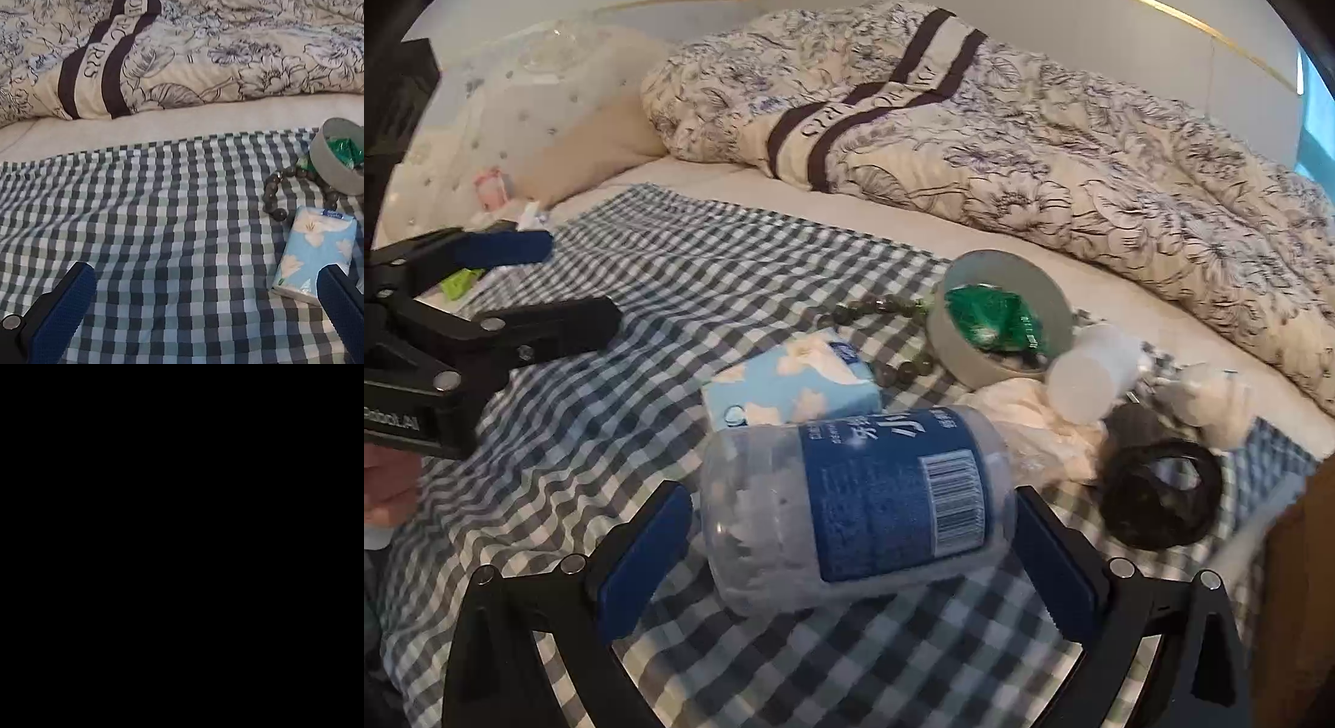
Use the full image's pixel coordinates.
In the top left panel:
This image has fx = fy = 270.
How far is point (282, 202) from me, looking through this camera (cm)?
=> Roughly 23.9 centimeters.
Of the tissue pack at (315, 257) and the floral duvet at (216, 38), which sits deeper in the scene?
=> The floral duvet is the farther one.
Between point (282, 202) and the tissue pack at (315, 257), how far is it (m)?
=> Estimated: 0.079 meters.
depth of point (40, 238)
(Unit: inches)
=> 9.5 inches, roughly.
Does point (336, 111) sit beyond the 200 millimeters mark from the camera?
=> yes
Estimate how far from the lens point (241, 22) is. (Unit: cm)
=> I'd say 53.2 centimeters.
